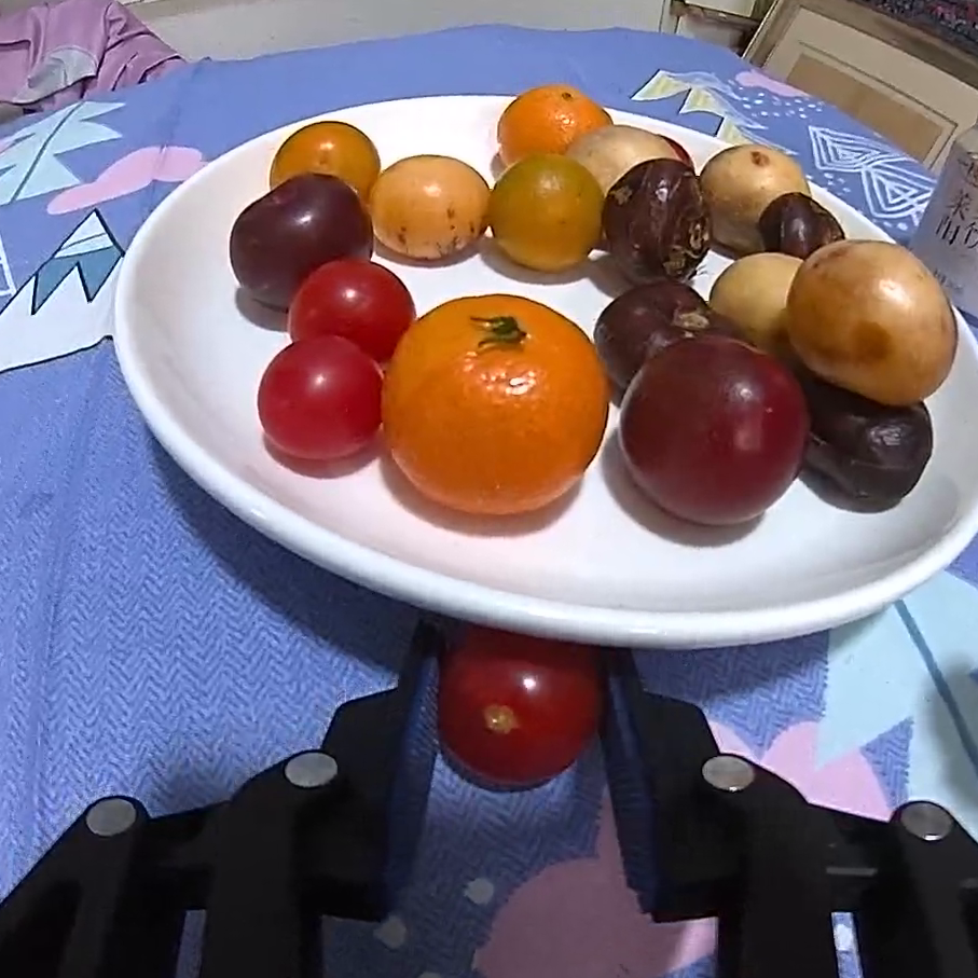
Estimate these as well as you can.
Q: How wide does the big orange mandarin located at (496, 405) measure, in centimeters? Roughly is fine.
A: 4 centimeters
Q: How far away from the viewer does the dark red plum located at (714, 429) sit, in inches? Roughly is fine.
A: 5 inches
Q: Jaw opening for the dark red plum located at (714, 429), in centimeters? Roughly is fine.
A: 4 centimeters
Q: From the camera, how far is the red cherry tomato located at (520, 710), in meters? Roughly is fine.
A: 0.10 meters
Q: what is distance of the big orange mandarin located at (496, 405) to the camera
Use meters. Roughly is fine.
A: 0.11 meters
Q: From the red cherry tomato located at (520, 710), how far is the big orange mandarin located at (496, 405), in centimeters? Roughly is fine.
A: 5 centimeters
